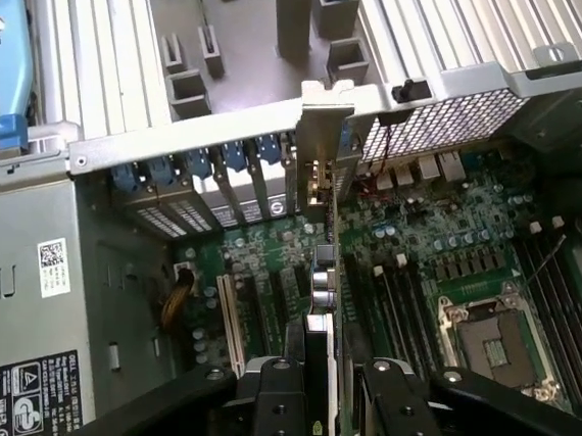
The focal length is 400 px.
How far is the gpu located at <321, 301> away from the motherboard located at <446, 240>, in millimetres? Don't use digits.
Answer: two hundred nineteen millimetres
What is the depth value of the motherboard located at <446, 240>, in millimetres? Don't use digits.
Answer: three hundred thirty-four millimetres
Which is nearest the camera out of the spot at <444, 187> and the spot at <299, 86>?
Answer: the spot at <444, 187>
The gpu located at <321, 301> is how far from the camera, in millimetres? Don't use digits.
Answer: one hundred fifty millimetres
